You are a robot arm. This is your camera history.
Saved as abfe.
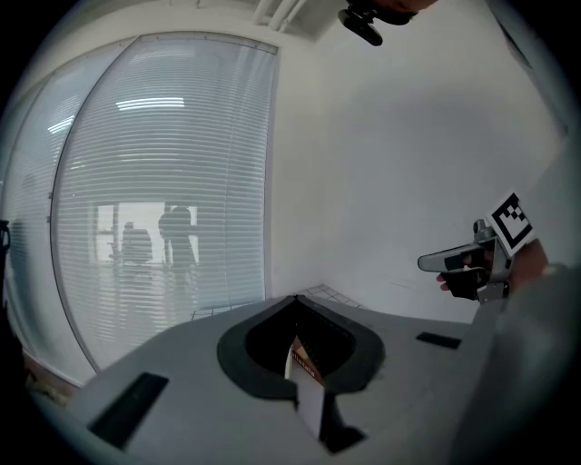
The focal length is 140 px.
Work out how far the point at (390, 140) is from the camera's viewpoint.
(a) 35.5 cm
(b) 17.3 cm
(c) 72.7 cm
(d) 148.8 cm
a

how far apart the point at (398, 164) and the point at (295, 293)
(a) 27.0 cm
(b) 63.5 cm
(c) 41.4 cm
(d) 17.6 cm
b

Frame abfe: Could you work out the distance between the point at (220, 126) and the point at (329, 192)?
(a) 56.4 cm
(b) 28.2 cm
a

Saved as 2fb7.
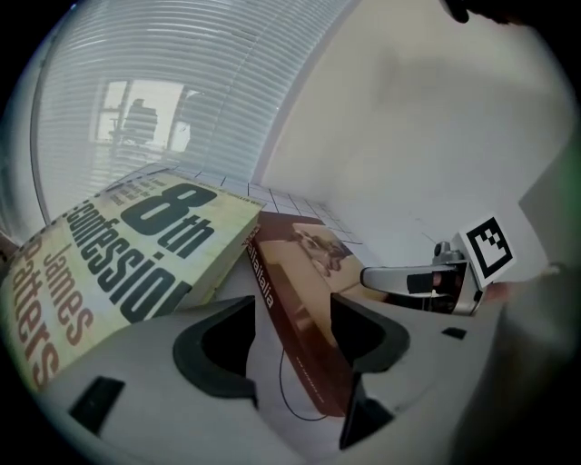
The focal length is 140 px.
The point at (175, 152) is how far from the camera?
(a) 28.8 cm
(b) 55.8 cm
a

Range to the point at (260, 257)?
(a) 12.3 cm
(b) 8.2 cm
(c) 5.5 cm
a

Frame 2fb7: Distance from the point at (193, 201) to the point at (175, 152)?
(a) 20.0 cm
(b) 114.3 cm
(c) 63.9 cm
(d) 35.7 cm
d

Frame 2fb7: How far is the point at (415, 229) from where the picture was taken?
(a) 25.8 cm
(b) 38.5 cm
a

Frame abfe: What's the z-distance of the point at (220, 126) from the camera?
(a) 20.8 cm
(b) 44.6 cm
b

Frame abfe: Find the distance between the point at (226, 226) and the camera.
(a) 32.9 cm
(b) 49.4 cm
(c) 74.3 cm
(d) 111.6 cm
b

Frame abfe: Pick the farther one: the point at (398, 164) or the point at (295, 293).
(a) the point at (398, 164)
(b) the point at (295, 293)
b

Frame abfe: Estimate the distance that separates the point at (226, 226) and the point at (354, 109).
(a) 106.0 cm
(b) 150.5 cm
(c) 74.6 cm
c

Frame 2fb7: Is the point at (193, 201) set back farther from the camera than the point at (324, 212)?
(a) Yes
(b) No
b

